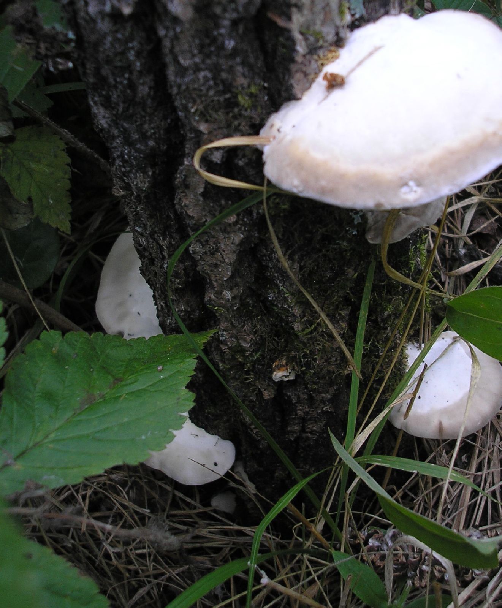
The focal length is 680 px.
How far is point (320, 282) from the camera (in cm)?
32.4
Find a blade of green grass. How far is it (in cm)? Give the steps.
Location: (355, 383)
Edge pixels: (336, 524), (371, 261)
Size in pixels = sqrt((371 - 336)^2 + (524 - 261)^2) = 265 px
Actual size ≈ 13.0 cm
Depth = focal length * actual size / size in pixels = 680 * 13.0 / 265 = 33.4 cm
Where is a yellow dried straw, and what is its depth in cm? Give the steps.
Location: (225, 143)
Edge pixels: (203, 177), (271, 137)
Size in pixels = sqrt((271 - 203)^2 + (177 - 137)^2) = 79 px
Actual size ≈ 3.1 cm
Depth = focal length * actual size / size in pixels = 680 * 3.1 / 79 = 26.7 cm
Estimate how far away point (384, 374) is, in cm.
37.2
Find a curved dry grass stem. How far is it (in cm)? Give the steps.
Location: (307, 294)
Edge pixels: (263, 197), (360, 378)
Size in pixels = sqrt((360 - 263)^2 + (378 - 197)^2) = 205 px
Actual size ≈ 9.6 cm
Depth = focal length * actual size / size in pixels = 680 * 9.6 / 205 = 31.8 cm
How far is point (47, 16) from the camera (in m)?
0.258
